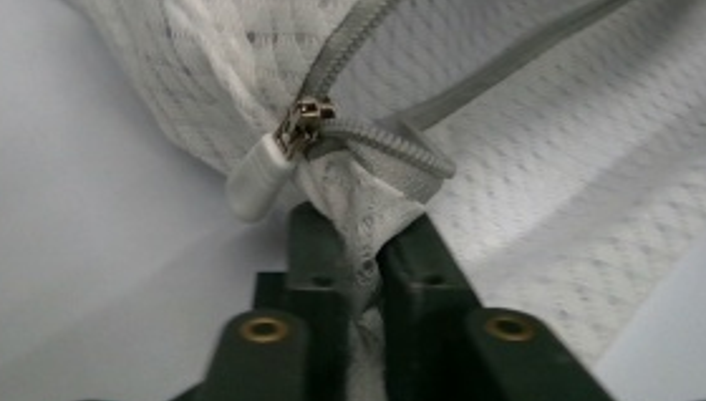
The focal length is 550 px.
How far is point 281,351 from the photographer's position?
0.200 ft

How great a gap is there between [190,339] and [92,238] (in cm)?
3.0

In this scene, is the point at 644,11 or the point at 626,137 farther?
the point at 644,11

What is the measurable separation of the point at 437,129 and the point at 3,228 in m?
0.093

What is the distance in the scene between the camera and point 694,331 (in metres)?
0.131

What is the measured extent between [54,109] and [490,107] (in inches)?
4.01

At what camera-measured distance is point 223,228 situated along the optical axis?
0.115 m

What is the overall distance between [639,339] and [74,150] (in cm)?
13.0

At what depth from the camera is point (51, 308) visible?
98 millimetres

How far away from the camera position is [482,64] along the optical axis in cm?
14.3

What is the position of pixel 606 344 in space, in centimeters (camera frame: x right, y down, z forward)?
(4.9, 2.8, 11.2)

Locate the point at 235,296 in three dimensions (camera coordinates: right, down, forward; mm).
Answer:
(-24, 19, 108)

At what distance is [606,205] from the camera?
127 millimetres

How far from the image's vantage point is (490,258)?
11.0cm

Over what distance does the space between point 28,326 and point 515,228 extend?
0.097m

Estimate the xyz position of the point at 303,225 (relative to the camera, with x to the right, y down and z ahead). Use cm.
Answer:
(-0.8, 0.4, 8.7)

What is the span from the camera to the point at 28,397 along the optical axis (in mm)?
90

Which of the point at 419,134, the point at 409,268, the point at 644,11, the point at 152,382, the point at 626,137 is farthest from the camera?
the point at 644,11

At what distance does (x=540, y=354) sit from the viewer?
0.063 meters

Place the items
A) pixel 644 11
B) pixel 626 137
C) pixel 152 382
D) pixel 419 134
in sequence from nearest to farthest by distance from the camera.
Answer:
pixel 152 382, pixel 419 134, pixel 626 137, pixel 644 11

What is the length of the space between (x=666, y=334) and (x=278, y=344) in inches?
4.08

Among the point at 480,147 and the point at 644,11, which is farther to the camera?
the point at 644,11

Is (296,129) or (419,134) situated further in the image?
(419,134)
